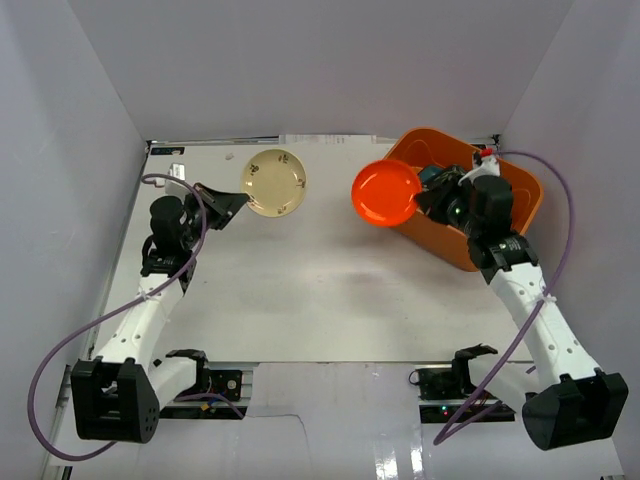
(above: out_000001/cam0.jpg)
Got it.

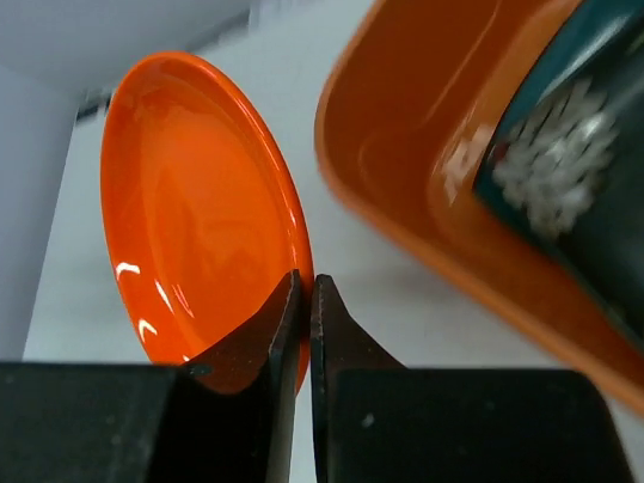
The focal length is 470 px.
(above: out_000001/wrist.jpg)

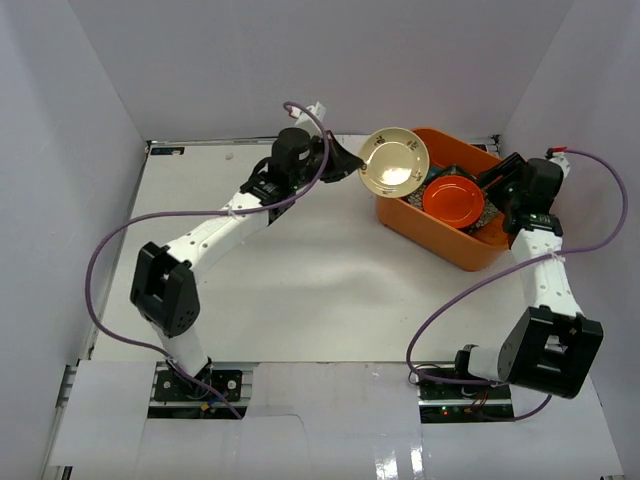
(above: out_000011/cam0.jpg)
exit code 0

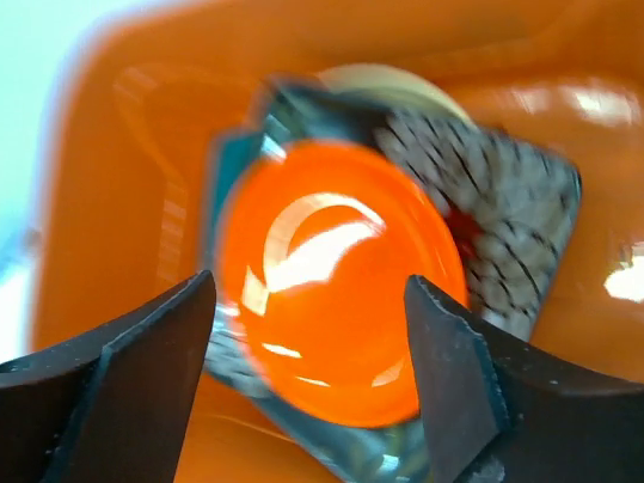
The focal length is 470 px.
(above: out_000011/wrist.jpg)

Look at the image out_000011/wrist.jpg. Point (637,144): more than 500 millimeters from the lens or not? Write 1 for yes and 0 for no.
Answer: 0
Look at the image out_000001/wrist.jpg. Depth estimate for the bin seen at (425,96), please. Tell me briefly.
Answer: Somewhere near 352 millimeters.
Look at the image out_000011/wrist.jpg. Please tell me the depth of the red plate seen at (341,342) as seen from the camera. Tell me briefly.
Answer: Around 251 millimeters.
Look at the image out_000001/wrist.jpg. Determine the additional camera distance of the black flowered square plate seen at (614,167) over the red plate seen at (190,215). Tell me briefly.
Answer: My estimate is 34 millimeters.
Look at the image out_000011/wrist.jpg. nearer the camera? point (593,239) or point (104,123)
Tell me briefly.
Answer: Closer: point (593,239)
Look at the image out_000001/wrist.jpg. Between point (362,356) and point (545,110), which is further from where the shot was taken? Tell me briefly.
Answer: Point (545,110) is deeper.
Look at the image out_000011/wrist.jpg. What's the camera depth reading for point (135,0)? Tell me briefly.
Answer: Depth: 458 millimeters.
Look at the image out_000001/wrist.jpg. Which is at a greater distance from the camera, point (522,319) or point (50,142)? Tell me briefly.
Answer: point (50,142)
